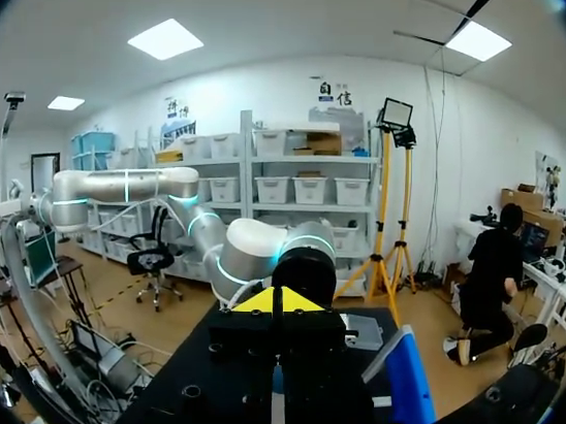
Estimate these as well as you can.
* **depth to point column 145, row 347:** 1.20 metres
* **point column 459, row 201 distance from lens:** 2.01 metres
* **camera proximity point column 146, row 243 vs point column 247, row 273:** point column 247, row 273
